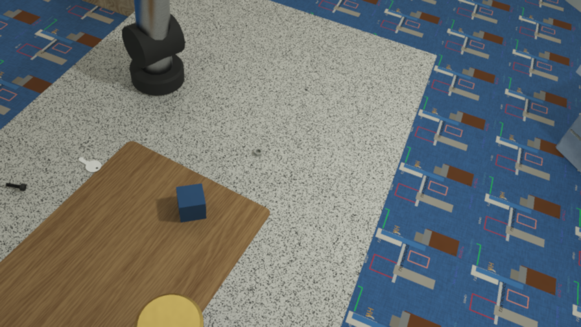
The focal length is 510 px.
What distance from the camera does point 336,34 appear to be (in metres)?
1.11

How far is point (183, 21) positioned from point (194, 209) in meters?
0.50

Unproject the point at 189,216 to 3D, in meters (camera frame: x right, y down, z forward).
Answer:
(-0.149, 0.078, 0.757)

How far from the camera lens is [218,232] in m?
0.76

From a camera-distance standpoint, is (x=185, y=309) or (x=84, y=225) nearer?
(x=185, y=309)

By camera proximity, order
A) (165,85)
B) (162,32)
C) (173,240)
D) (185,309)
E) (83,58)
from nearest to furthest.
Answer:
(185,309) → (173,240) → (162,32) → (165,85) → (83,58)

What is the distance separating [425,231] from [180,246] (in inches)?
39.99

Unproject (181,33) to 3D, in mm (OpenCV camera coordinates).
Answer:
(-187, -223, 881)

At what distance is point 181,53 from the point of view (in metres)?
1.01

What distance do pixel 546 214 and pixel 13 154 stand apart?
154.4 cm

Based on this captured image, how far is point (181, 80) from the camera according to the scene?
93.9cm

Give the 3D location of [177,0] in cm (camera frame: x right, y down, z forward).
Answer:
(-24.9, -35.8, 112.7)

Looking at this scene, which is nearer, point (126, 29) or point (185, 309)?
point (185, 309)

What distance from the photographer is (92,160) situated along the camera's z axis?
2.678 feet

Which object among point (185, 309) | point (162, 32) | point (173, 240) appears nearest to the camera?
point (185, 309)

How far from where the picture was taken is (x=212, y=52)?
1.03 meters

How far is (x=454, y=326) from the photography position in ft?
4.54

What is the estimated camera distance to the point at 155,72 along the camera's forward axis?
0.91 m

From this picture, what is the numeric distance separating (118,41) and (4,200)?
0.40 m

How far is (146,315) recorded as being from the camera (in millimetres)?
556

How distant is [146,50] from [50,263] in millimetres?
366

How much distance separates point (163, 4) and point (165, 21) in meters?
0.04

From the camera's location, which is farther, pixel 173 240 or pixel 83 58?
pixel 83 58
